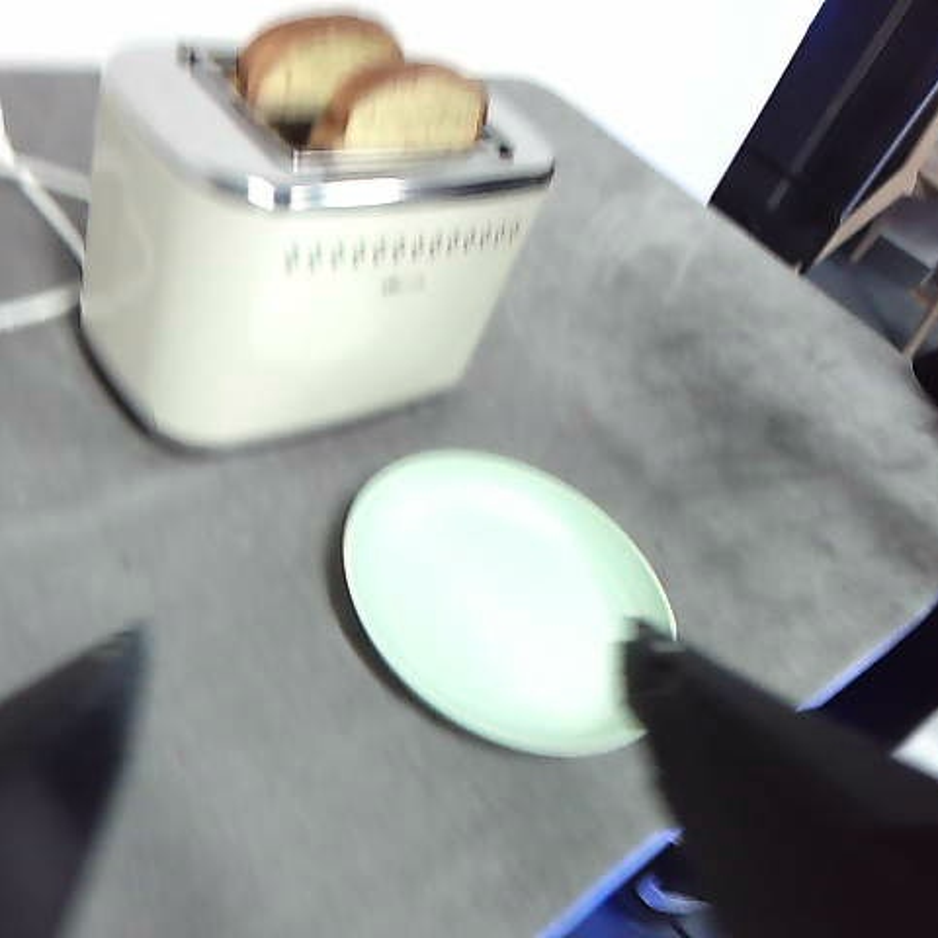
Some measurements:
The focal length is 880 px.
(1) On which side should I place a label so it sits over the toaster at (x=280, y=288), left or right?
Solution: left
(2) If you scatter-plot the objects' pixel coordinates on matplotlib's default y-up axes without inverting them, which of the toaster at (x=280, y=288) or the bread at (x=401, y=106) is plotted higher?
Solution: the toaster
